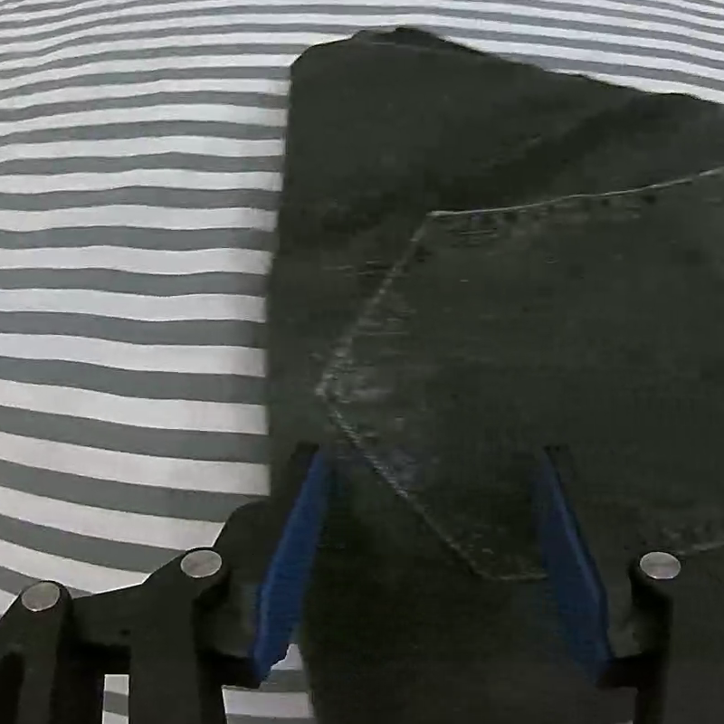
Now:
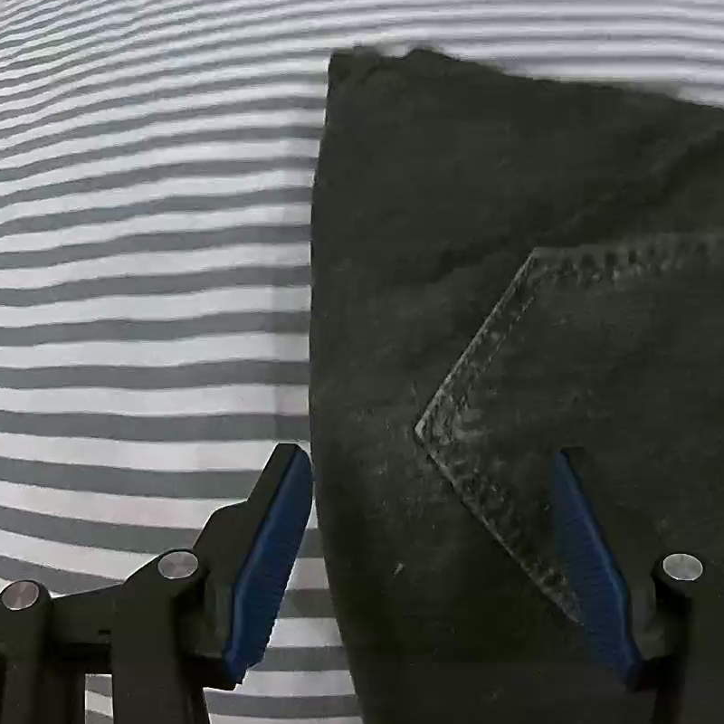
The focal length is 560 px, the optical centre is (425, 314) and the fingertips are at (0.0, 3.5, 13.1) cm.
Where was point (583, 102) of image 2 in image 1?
[563, 86]
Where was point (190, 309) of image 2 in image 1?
[184, 265]
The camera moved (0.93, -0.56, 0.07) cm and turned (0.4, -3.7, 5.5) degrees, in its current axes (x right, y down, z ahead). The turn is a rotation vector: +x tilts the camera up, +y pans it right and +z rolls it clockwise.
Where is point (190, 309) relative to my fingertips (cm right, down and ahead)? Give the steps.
Match in image 1: (184, 265)
Lens distortion: significant, but it mostly cancels in the depth
Without the rotation = (184, 265) rotated by (-0.4, 3.7, -5.5) degrees = (223, 291)
Shift in x = 223 - 190 = 33 px
Pixels from centre = 223 - 425 = -202 px
Depth = (focal length * move right - pixels from centre * move ahead) / shift = (560 * 0.93 - (-202) * 0.07) / 33 = (520.8 - (-14.14)) / 33 = 534.94 / 33 = 16.2 cm
Right of the camera: about -7.3 cm
Down from the camera: about -0.2 cm
From the fingertips = (right, down, depth) - fingertips = (-7.3, -0.2, 16.2) - (0.0, 3.5, 13.1) = (-7.3, -3.7, 3.1) cm
Between the fingers? no
